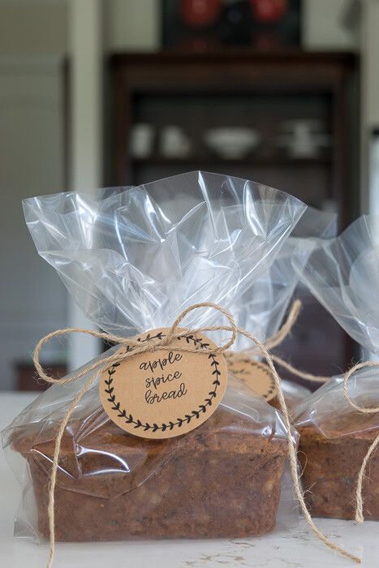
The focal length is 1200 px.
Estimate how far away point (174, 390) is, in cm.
62.4
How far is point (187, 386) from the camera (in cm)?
62.5
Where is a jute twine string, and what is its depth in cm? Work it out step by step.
Location: (155, 346)
Edges: (33, 358), (359, 560)
Span in the image = √((359 - 33)² + (560 - 358)²) = 384 px
True span ≈ 20.2 cm
Distance = focal length × true span / span in the image = 1200 × 20.2 / 384 = 63.1 cm
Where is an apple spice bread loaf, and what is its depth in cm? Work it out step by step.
Location: (158, 482)
Edges: (34, 484), (280, 477)
Span in the image = √((280 - 34)² + (484 - 477)²) = 246 px
True span ≈ 12.6 cm
Distance = focal length × true span / span in the image = 1200 × 12.6 / 246 = 61.5 cm
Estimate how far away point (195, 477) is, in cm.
61.7
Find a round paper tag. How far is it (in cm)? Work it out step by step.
Location: (165, 388)
Edges: (105, 409), (225, 365)
Span in the image = √((225 - 105)² + (409 - 365)²) = 128 px
True span ≈ 6.7 cm
Distance = focal length × true span / span in the image = 1200 × 6.7 / 128 = 62.8 cm
